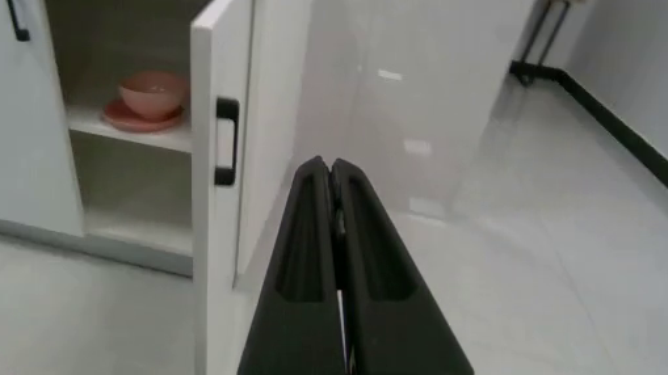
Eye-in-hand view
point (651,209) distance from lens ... 1.67 meters
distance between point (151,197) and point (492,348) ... 0.95 meters
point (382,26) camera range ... 1.26 meters
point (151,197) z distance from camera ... 1.11 meters
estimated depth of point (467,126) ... 1.39 meters
